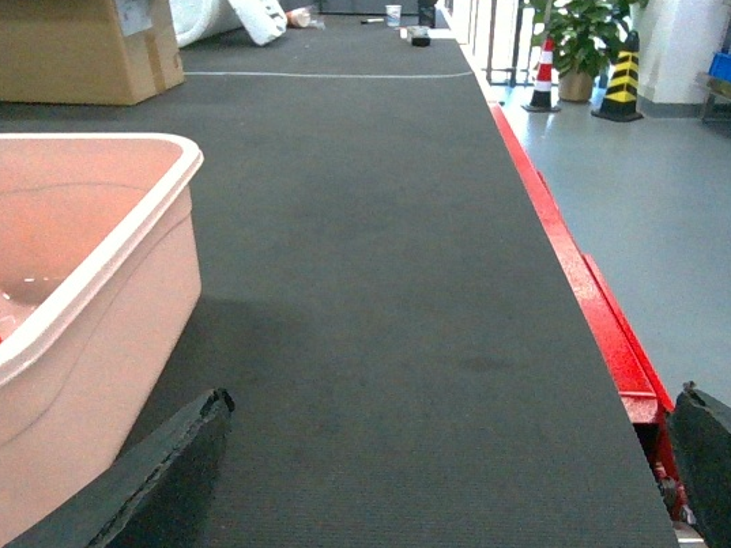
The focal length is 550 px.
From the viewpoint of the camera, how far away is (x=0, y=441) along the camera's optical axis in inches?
9.70

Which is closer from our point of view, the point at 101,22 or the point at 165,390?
the point at 165,390

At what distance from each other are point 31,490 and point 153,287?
0.505 feet

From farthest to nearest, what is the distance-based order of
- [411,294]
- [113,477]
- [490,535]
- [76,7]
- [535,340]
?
[76,7]
[411,294]
[535,340]
[490,535]
[113,477]

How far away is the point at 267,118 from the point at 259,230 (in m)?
0.502

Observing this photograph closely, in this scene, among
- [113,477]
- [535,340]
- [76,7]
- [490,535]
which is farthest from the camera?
[76,7]

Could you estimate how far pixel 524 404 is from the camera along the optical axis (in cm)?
39.3

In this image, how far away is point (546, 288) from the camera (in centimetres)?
53.4

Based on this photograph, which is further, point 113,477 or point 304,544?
point 304,544

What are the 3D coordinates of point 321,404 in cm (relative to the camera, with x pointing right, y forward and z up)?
(-3.2, 40.2, -9.6)

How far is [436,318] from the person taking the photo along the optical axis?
1.617 ft

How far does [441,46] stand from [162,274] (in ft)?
5.673

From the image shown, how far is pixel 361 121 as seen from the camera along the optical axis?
107.1 cm

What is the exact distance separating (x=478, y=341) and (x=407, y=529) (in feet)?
0.617

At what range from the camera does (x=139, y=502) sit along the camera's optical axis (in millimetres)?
77

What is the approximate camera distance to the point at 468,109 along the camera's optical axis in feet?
3.740

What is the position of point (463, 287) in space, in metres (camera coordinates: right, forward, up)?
(0.098, 0.541, -0.014)

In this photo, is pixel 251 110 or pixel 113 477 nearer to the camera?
pixel 113 477

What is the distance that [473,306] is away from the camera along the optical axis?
1.673 ft

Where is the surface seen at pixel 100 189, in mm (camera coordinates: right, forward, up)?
(-226, 479, 72)

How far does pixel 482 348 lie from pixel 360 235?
24.8cm

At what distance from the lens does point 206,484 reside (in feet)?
0.310

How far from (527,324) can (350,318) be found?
0.159 m
